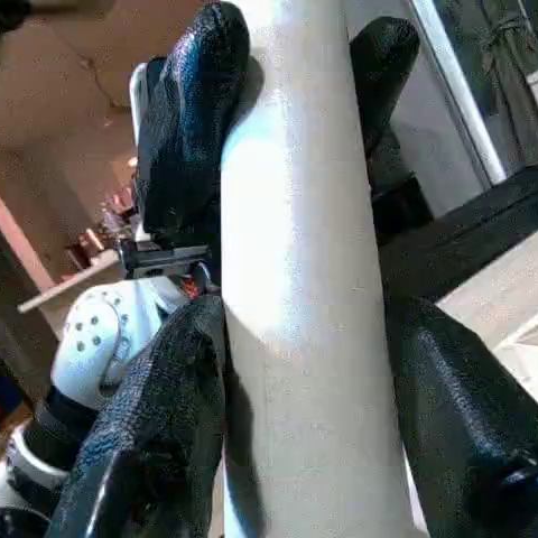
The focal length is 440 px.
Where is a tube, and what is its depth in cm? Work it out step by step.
Pixel: (303, 281)
Edge pixels: (222, 283), (378, 261)
Span in pixels = √((378 − 222)² + (283 − 261)²) = 158 px
Real span ≈ 3.8 cm
Depth = focal length × real span ÷ span in pixels = 440 × 3.8 ÷ 158 = 10.6 cm
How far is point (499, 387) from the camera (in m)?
0.072
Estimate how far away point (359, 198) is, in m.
0.108
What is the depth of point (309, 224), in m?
0.103
